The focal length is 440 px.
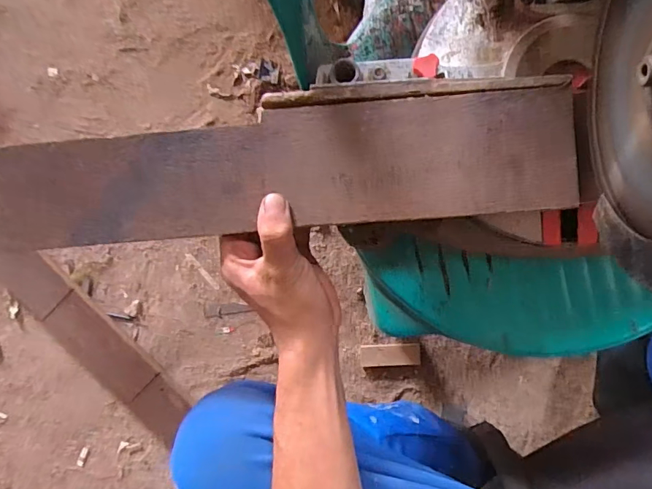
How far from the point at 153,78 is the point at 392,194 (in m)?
0.758

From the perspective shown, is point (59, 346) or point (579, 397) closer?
point (579, 397)

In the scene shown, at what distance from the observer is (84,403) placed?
36.39 inches

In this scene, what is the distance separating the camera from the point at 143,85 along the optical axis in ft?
2.924

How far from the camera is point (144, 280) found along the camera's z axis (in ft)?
2.924

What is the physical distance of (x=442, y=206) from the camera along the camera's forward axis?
0.287 metres

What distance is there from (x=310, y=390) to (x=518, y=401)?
59.4 centimetres

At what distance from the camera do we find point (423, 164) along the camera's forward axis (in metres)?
0.290

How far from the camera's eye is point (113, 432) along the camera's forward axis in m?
0.920

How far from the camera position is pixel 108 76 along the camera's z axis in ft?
2.999

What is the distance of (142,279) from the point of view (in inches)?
35.08

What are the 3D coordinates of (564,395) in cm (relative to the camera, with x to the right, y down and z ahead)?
(43.2, 27.2, 75.2)

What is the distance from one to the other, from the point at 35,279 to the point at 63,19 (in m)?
0.502

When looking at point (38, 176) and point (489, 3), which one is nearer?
point (489, 3)

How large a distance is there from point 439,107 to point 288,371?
0.694 ft

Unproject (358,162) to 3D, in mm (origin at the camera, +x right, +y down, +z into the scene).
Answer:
(23, -56, 299)

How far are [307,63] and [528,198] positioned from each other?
0.641 feet

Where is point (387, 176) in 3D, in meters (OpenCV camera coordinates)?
(0.043, -0.046, 0.295)

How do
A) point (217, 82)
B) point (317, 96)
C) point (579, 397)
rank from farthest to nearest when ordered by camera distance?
1. point (217, 82)
2. point (579, 397)
3. point (317, 96)

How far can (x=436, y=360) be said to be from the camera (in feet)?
2.595

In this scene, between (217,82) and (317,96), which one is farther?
(217,82)

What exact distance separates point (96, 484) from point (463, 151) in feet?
3.292

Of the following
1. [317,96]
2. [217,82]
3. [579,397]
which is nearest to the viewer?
[317,96]
